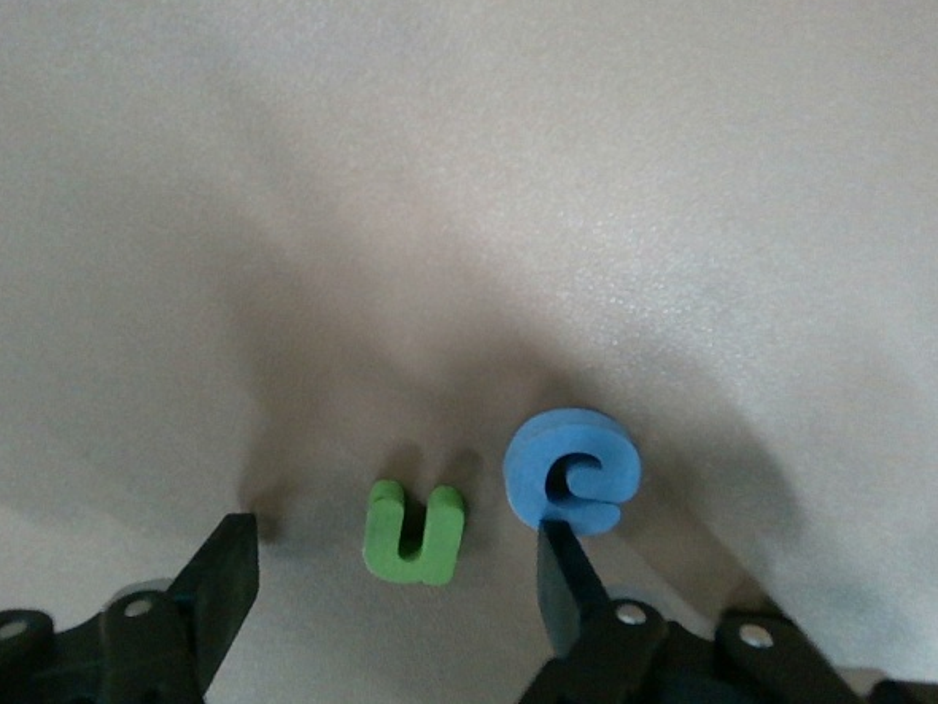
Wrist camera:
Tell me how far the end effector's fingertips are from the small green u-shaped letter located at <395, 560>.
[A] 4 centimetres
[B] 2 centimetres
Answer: B
